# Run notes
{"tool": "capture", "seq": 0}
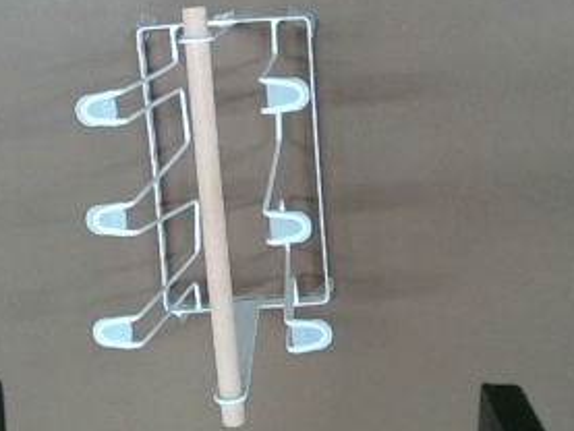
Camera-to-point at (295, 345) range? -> ~50.0 centimeters
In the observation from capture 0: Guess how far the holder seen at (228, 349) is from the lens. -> ~48.2 centimeters
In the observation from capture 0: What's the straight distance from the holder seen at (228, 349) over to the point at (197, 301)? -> ~18.2 centimeters
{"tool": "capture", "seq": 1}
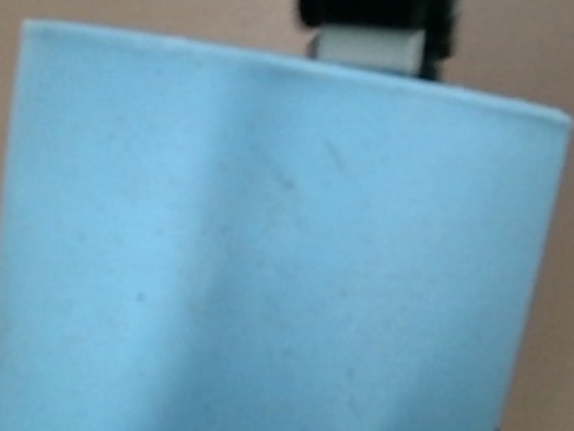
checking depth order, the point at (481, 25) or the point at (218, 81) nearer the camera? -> the point at (218, 81)
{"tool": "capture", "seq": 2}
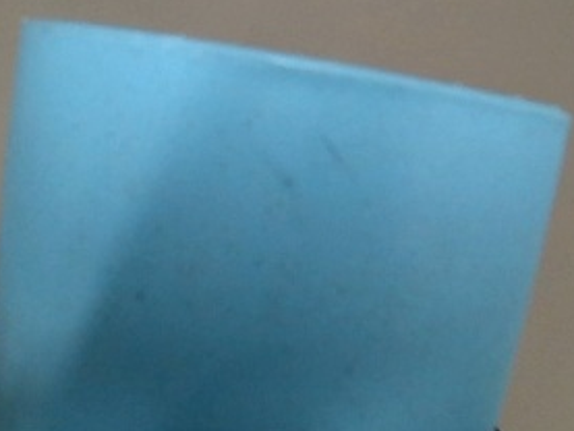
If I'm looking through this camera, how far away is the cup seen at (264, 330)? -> ~8.6 centimeters
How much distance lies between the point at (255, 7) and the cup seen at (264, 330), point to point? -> ~39.6 centimeters
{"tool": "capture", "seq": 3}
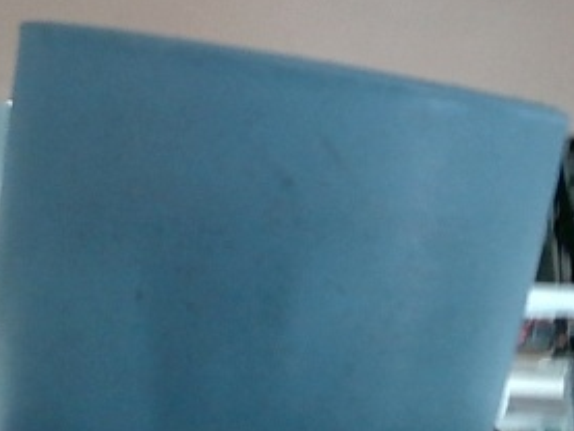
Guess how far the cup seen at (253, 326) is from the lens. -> ~8.3 centimeters
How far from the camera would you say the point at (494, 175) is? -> ~8.7 centimeters
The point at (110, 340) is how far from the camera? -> ~8.6 centimeters
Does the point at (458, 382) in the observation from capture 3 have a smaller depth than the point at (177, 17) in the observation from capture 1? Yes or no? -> yes
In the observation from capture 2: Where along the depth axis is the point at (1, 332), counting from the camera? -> ~9.8 centimeters
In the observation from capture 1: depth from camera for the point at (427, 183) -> ~8.3 centimeters
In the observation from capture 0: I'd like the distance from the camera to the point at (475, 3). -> ~59.6 centimeters
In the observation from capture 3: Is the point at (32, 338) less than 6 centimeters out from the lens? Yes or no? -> no
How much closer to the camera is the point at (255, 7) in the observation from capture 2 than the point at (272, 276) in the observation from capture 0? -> 20.1 centimeters
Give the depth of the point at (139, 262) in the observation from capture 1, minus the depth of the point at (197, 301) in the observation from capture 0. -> -57.7 centimeters
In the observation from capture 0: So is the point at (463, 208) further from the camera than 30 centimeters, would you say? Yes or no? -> yes
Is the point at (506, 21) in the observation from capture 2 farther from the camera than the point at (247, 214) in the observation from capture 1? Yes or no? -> yes
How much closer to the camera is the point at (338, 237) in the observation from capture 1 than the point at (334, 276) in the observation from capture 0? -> 57.6 centimeters
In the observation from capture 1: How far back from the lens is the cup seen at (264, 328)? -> ~8.4 centimeters
